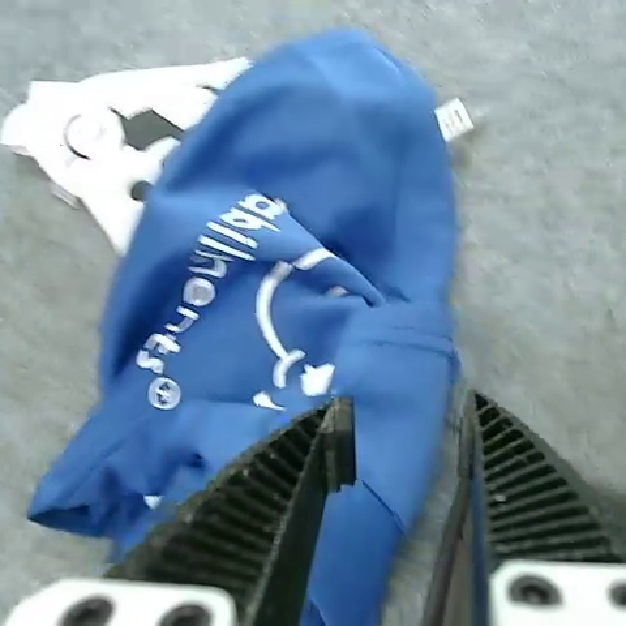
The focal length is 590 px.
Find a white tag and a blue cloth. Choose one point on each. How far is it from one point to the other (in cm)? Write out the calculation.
White tag: at (453, 116), depth ~ 29.7 cm
Blue cloth: at (282, 281), depth ~ 25.8 cm
Difference across the image ~ 11.5 cm
Depth difference = 29.7 - 25.8 = 3.9 cm
Total distance = sqrt(difference across the image**2 + depth difference**2) = sqrt(11.5**2 + 3.9**2) = 12.1 cm
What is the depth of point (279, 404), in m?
0.250
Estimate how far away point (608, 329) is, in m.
0.280
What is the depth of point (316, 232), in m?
0.263
